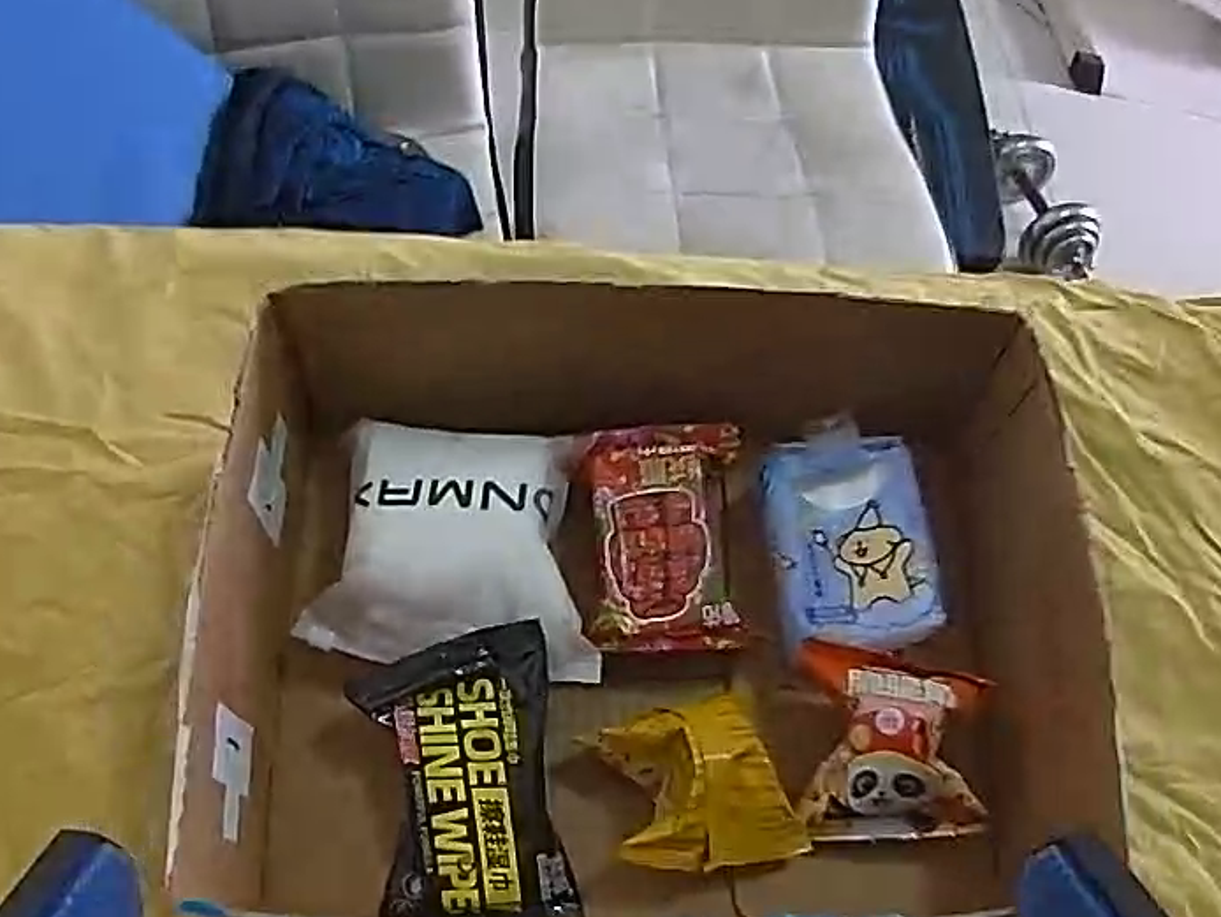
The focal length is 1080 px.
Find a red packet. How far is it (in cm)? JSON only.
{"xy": [660, 539], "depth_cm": 45.3}
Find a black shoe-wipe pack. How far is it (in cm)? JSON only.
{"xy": [475, 799], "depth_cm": 40.4}
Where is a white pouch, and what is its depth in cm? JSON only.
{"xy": [445, 544], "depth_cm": 41.7}
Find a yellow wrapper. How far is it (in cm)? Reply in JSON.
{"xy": [704, 782], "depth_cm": 39.1}
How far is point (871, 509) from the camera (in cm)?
45.3
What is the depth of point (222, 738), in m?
0.371
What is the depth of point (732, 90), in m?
1.069
